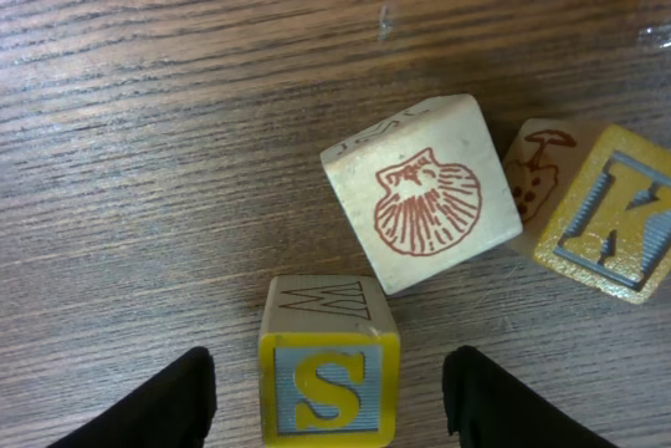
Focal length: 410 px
For the yellow letter block seen at (615, 203), what's the left/right correction for the gripper?
Answer: right 0.055 m
If the end effector should aim straight at the shell drawing seen at (428, 209), what in-plane move is needed?
Answer: right 0.018 m / up 0.041 m
What's the image-vertical offset of the yellow letter block seen at (615, 203) from the gripper's line in the wrist camera?
Answer: up 0.042 m
